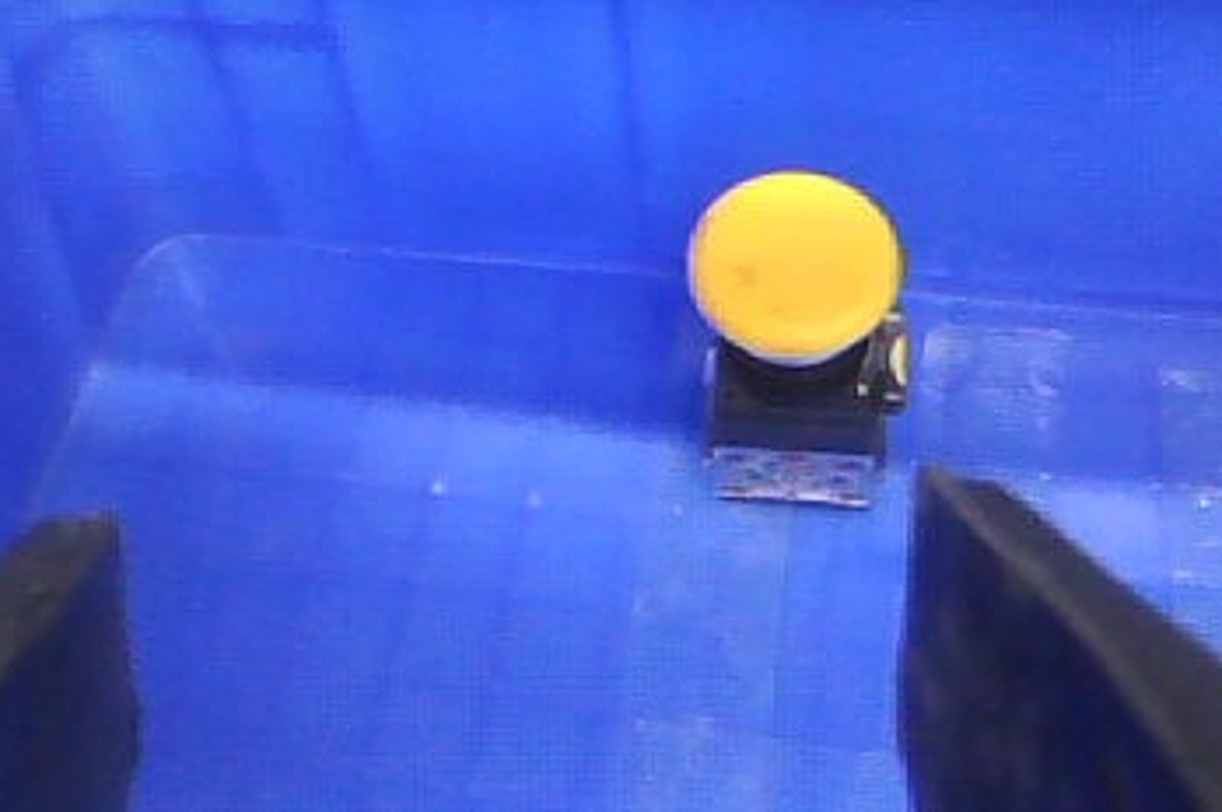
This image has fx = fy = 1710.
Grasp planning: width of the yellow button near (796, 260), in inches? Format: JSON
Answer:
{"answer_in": 1.4}
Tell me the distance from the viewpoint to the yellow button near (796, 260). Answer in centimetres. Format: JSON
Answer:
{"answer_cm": 30.4}
